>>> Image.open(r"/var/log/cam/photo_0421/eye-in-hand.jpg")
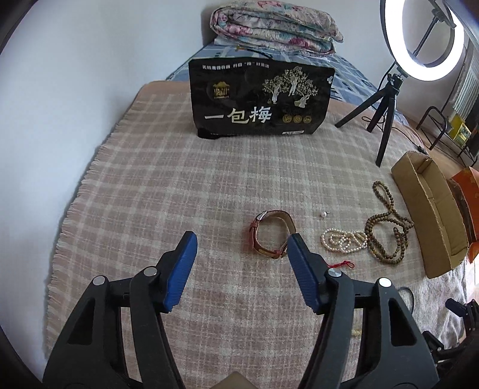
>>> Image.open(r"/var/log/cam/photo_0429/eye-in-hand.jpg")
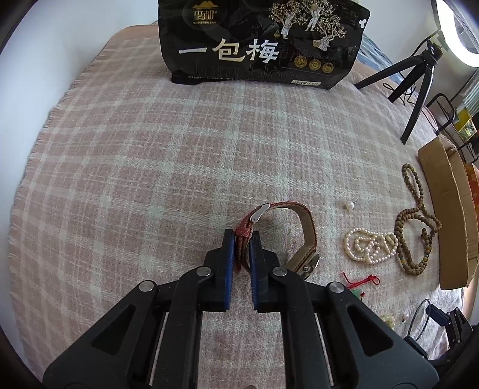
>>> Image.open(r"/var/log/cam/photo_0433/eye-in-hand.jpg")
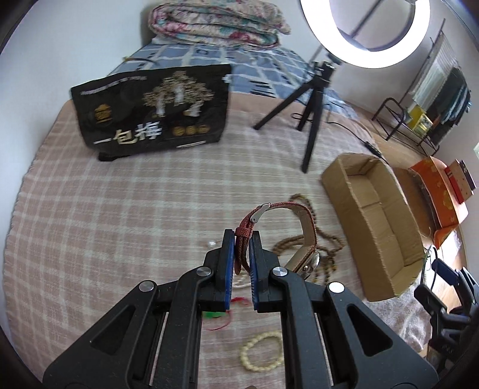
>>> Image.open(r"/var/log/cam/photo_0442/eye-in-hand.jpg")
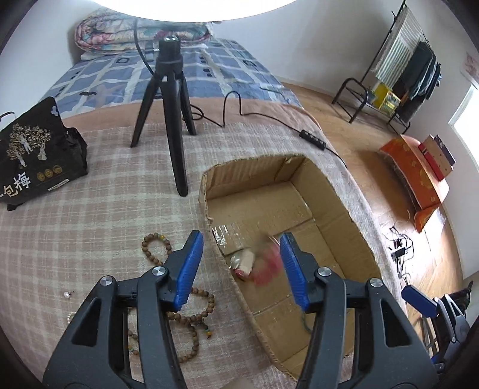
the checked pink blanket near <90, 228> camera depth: 7 in
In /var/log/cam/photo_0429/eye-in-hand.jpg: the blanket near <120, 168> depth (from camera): 5 in
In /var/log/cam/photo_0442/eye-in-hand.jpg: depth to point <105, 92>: 14 in
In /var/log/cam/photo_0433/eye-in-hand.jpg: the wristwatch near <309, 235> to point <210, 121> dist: 9 in
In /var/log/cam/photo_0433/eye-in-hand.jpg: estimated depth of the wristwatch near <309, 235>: 5 in
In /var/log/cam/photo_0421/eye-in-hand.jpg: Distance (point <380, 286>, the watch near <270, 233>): 7 in
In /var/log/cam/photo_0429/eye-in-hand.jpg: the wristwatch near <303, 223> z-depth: 5 in
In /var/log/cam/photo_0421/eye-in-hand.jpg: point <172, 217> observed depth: 9 in
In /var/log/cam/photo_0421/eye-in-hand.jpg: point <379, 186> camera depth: 11 in
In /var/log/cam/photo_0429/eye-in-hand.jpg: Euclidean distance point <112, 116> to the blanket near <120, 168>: 3 in
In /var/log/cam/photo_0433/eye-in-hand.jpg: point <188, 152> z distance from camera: 12 in
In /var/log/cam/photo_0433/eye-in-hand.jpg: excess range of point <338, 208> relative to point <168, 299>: 9 in
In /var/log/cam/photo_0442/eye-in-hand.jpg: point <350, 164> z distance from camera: 40 in
